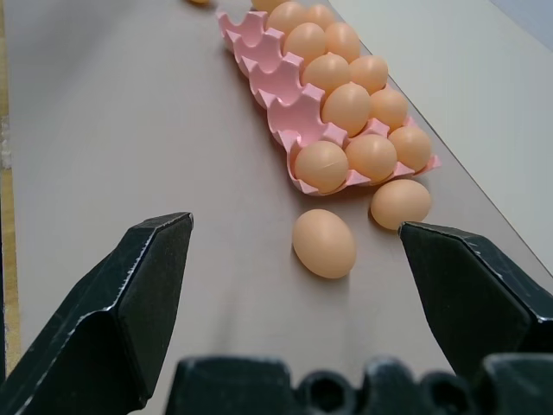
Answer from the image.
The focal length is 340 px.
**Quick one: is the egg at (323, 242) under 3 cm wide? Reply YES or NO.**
NO

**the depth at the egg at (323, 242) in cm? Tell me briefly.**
The z-distance from the camera to the egg at (323, 242) is 21.8 cm.

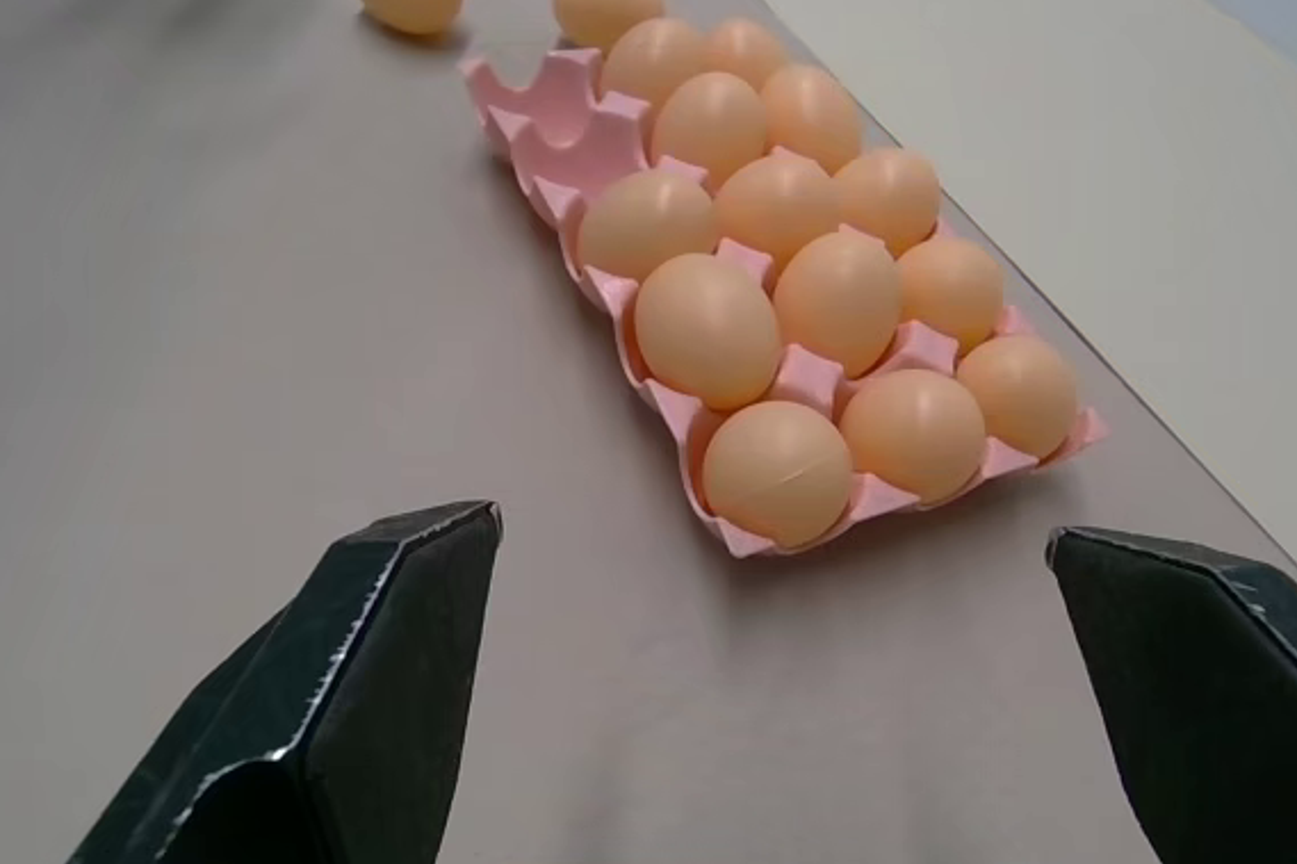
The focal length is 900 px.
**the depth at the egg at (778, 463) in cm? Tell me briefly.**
The z-distance from the camera to the egg at (778, 463) is 22.8 cm.

